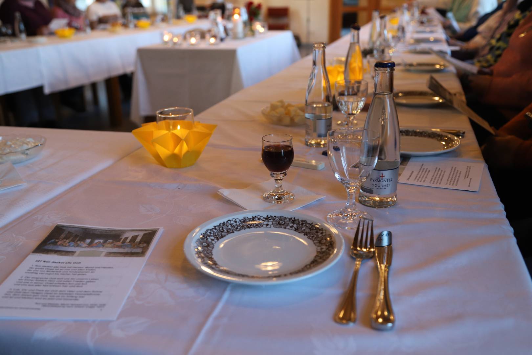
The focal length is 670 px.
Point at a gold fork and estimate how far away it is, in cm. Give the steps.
Location: (359, 255)
Edge pixels: (343, 323), (368, 220)
Span in pixels = √((368 − 343)² + (323 − 220)²) = 106 px
True span ≈ 11.9 cm
Depth = focal length × true span / span in pixels = 670 × 11.9 / 106 = 75.2 cm
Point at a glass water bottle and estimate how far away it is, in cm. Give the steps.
Location: (388, 141)
Edge pixels: (381, 206), (386, 61)
Span in pixels = √((386 − 381)² + (206 − 61)²) = 145 px
True span ≈ 20.4 cm
Depth = focal length × true span / span in pixels = 670 × 20.4 / 145 = 94.3 cm
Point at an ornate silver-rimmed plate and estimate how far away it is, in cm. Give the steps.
Location: (264, 246)
Edge pixels: (184, 248), (342, 245)
Span in pixels = √((342 − 184)² + (248 − 245)²) = 158 px
True span ≈ 19.3 cm
Depth = focal length × true span / span in pixels = 670 × 19.3 / 158 = 81.8 cm
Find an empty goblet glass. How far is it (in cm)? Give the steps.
Location: (351, 169)
Edge pixels: (346, 228), (355, 128)
Span in pixels = √((355 − 346)² + (228 − 128)²) = 100 px
True span ≈ 13.3 cm
Depth = focal length × true span / span in pixels = 670 × 13.3 / 100 = 89.1 cm
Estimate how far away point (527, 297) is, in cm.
73.5
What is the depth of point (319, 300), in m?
0.735
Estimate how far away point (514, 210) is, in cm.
127.9
